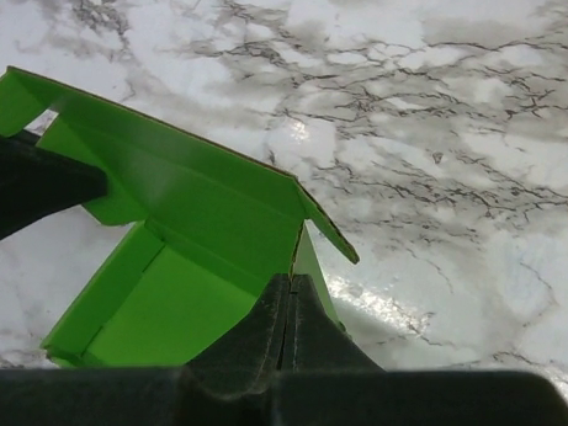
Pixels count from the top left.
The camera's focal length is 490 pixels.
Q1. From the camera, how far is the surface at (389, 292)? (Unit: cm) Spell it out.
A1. Twenty-three centimetres

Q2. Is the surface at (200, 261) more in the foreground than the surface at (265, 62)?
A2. Yep

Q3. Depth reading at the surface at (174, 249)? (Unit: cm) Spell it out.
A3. Twenty-seven centimetres

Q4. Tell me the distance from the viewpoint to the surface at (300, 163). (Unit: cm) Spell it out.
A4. Twenty-seven centimetres

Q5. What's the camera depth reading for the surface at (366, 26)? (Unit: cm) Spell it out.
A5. Twenty-nine centimetres

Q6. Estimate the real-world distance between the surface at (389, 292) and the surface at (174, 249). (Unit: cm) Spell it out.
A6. Twelve centimetres

